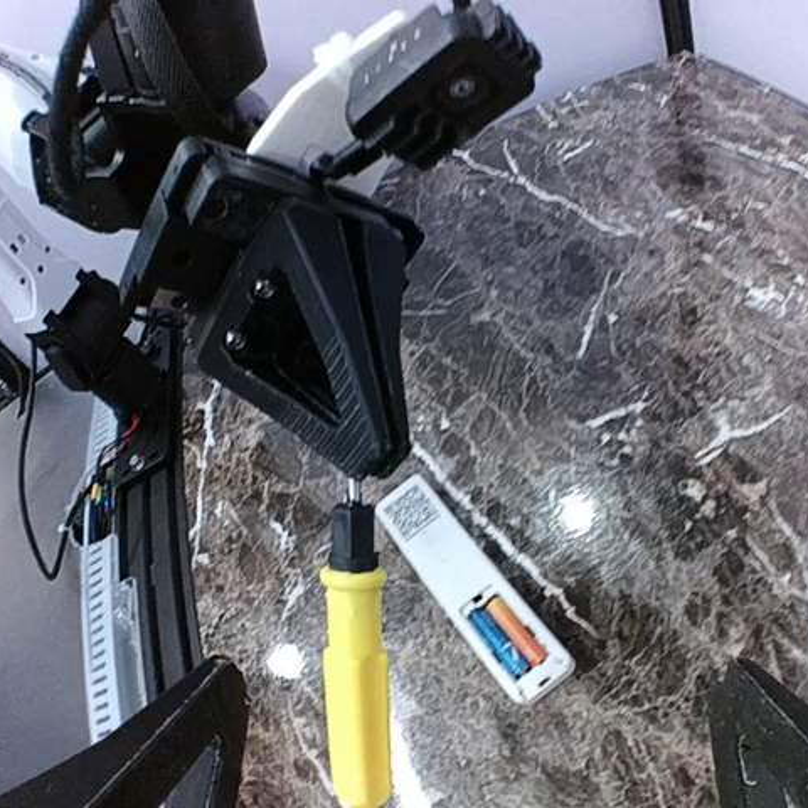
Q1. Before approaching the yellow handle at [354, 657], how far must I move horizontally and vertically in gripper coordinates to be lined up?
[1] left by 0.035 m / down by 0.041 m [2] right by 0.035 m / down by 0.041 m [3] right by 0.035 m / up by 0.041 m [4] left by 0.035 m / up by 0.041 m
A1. 1

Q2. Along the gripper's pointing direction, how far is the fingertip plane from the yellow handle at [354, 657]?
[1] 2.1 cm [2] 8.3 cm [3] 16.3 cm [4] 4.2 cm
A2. 4

